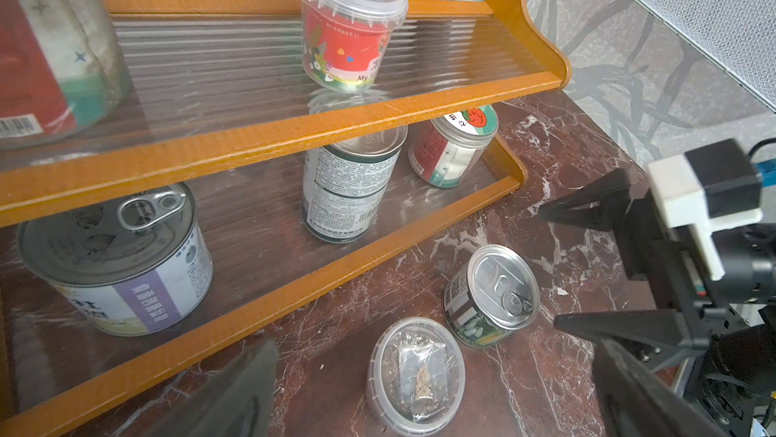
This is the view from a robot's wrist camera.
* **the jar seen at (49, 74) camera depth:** 13 cm.
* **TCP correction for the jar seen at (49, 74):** Left 15 cm, up 6 cm.
